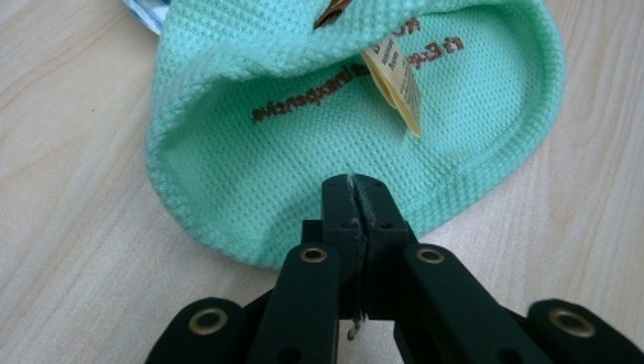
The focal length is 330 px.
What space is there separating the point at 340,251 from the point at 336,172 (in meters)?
0.034

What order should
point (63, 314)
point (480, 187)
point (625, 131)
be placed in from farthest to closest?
point (625, 131) > point (480, 187) > point (63, 314)

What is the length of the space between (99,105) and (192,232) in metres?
0.062

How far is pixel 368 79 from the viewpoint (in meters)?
0.130

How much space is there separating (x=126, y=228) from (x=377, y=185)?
8.2 cm

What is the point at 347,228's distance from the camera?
0.249 ft

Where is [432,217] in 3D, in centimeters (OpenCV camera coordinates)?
(3.9, 1.3, 11.7)

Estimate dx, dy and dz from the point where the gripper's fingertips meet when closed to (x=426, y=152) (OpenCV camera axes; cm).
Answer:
(3.0, -1.9, 1.3)

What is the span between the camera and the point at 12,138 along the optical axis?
112mm

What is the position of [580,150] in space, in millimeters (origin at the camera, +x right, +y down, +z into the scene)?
(109, -13, 138)

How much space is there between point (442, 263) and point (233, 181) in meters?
0.061

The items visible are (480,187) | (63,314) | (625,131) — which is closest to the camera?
(63,314)

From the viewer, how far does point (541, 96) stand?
13.8 cm

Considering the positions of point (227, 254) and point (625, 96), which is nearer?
point (227, 254)

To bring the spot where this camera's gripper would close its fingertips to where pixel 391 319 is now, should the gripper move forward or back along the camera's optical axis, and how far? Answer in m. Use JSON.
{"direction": "back", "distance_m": 0.037}

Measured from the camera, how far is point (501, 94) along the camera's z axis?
0.141 m

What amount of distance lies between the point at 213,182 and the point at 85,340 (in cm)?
6.0

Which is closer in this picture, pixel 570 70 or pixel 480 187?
pixel 480 187

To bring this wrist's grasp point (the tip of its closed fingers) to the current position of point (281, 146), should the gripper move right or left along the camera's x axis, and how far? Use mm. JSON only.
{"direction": "left", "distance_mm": 22}

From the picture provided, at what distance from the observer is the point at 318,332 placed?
5.0cm

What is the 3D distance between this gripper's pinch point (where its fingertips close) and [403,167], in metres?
0.026

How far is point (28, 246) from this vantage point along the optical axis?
10.2 centimetres

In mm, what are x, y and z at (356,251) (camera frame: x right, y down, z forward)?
(8, 16, 75)

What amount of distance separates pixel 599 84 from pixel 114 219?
0.681 feet

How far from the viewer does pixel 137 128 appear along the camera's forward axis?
0.118 metres

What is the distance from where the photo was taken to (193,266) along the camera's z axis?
106 millimetres
